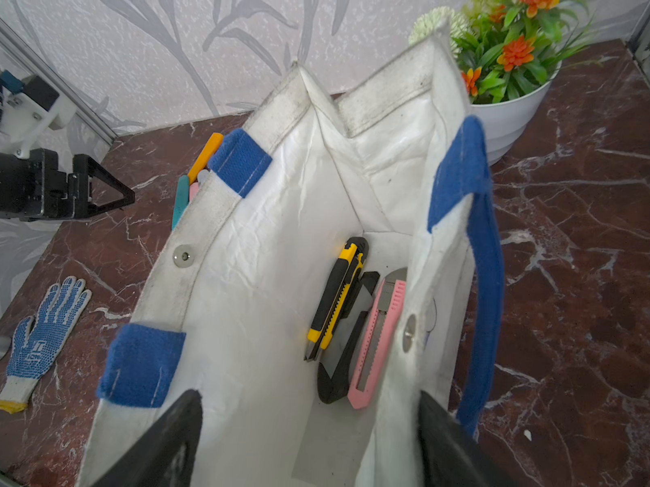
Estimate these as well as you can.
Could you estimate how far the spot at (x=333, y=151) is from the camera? About 0.254m.
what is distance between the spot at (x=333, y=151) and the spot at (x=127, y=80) About 0.709m.
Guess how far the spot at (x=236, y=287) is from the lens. About 0.201m.
